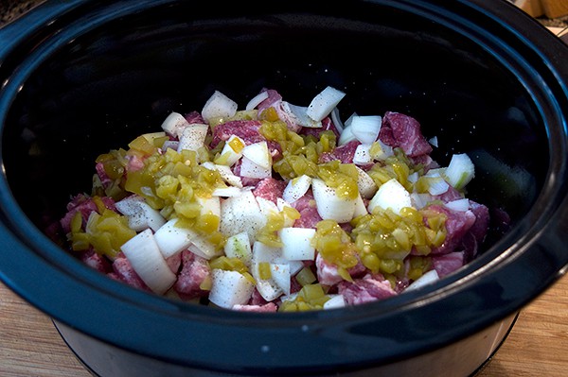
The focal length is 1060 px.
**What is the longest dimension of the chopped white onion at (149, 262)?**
3 cm

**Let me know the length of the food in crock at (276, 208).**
24 cm

